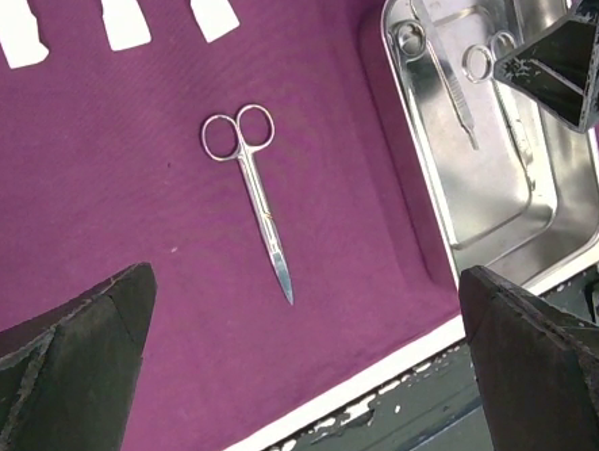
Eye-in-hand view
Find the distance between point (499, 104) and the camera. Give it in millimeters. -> 416 mm
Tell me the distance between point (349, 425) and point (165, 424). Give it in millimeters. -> 143 mm
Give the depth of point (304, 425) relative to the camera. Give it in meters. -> 0.397 m
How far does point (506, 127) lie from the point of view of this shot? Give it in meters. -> 0.422 m
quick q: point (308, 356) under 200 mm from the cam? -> No
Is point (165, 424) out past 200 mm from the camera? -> Yes
